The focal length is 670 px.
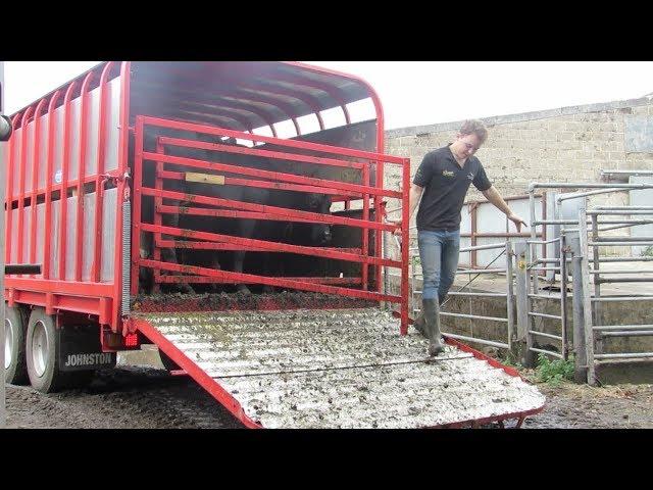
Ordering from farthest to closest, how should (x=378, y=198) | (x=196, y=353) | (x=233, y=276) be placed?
1. (x=378, y=198)
2. (x=233, y=276)
3. (x=196, y=353)

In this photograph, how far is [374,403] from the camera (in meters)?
4.23

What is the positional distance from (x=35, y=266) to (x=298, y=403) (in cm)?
176

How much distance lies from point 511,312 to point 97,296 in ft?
15.4

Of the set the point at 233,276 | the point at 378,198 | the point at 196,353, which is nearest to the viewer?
the point at 196,353

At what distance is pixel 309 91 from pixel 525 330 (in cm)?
362

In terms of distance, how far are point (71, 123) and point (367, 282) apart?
127 inches

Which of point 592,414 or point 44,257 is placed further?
point 44,257

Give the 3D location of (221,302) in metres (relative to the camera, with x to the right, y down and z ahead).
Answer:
(-0.90, 0.50, 5.73)

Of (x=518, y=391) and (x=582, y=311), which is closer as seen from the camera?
(x=518, y=391)

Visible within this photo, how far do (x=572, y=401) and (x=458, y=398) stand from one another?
2.08 metres

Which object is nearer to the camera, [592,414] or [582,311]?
[592,414]

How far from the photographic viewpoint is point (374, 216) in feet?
21.6

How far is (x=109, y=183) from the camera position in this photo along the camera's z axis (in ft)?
18.2

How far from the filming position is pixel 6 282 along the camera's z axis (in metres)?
7.68

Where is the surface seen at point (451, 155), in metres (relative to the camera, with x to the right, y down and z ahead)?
(1.04, -0.74, 5.54)

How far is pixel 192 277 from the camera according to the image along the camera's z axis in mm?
5402

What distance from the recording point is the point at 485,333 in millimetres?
8781

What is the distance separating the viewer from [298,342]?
5156 millimetres

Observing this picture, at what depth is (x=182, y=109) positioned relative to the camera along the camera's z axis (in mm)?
7941

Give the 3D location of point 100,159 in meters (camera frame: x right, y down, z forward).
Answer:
(-1.88, -0.71, 5.55)

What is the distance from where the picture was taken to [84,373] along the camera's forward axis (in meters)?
6.83

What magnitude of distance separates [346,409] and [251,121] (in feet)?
16.5
